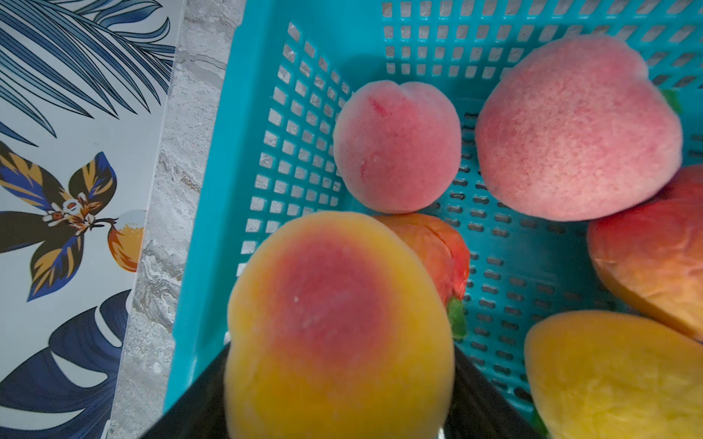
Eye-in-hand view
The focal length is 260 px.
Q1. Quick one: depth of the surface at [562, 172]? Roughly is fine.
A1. Around 11cm

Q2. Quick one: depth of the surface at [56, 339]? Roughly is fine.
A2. Around 24cm

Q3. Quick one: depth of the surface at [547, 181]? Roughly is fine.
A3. Around 11cm

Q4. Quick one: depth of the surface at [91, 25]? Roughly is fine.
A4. Around 24cm

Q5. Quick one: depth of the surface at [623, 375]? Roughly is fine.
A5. Around 10cm

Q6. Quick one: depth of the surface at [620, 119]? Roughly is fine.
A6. Around 10cm

